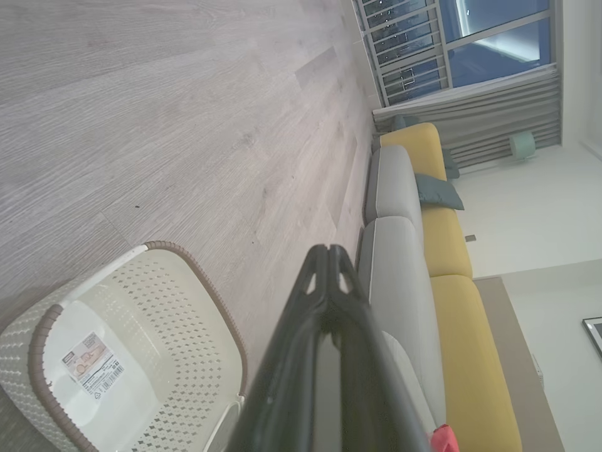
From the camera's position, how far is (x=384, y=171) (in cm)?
256.5

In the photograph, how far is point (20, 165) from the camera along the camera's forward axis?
445 mm

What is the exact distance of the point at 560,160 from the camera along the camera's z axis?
11.017ft

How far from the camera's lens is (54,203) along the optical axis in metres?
0.48

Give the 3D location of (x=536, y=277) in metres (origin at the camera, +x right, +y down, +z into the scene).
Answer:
(1.995, 0.446, 2.392)

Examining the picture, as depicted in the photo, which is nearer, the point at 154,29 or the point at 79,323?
the point at 79,323

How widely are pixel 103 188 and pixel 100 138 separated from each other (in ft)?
0.29

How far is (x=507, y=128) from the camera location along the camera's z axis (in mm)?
3598

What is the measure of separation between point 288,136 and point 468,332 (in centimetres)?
155.1

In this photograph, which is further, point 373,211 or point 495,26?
point 495,26

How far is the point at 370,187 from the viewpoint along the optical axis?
243.9 cm

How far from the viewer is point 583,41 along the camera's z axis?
2864 millimetres

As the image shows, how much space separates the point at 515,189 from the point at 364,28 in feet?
8.63

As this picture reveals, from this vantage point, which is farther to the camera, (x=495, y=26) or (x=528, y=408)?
(x=495, y=26)

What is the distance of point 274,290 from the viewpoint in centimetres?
95.4

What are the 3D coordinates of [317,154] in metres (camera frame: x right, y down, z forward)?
(0.085, -0.374, 1.590)

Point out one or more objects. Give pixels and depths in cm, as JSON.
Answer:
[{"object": "basket", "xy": [125, 326], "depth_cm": 52.4}]

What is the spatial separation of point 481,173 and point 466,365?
9.742ft
